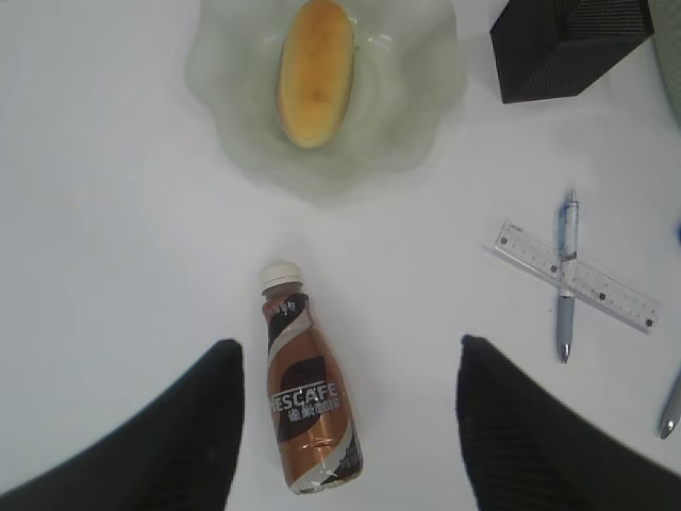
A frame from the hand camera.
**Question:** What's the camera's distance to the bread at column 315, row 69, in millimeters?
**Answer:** Its depth is about 397 millimeters.

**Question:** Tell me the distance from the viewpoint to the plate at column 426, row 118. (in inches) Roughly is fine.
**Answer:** That's 17 inches.

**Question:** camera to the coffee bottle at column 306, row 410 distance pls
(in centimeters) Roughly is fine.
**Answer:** Around 37 centimeters.

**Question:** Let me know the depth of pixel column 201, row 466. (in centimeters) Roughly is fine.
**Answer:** Roughly 9 centimeters.

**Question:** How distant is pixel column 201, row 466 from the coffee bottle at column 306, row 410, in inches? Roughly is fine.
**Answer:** It comes to 11 inches.

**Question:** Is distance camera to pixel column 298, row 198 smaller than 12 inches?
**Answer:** No.

